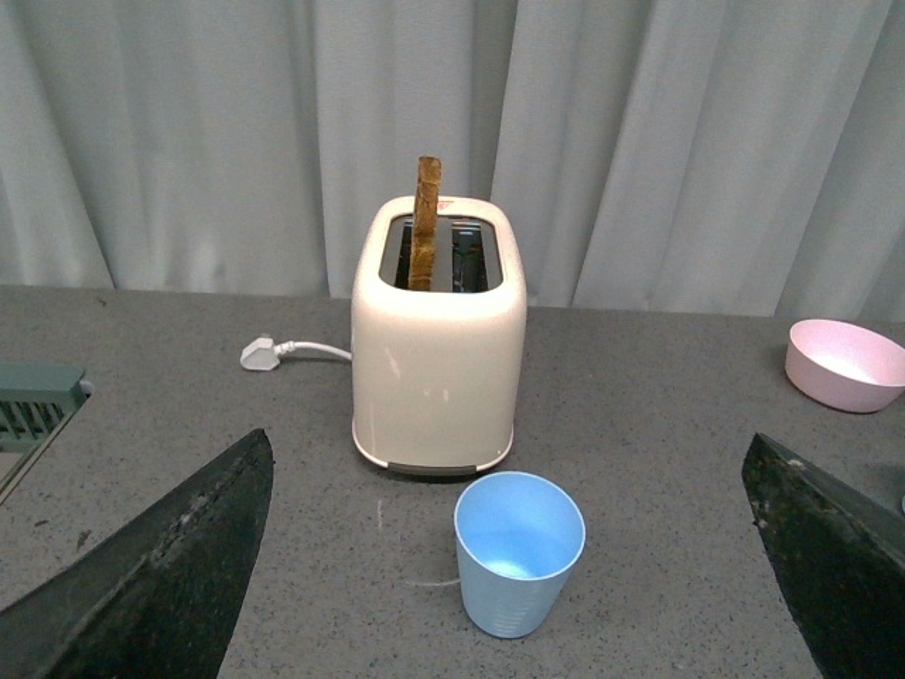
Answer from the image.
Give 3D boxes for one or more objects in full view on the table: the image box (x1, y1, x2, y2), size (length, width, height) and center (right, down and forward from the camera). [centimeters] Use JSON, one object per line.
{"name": "light blue cup", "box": [454, 471, 585, 638], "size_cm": [7.6, 7.6, 8.0], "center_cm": [3.9, 14.4, 36.0]}

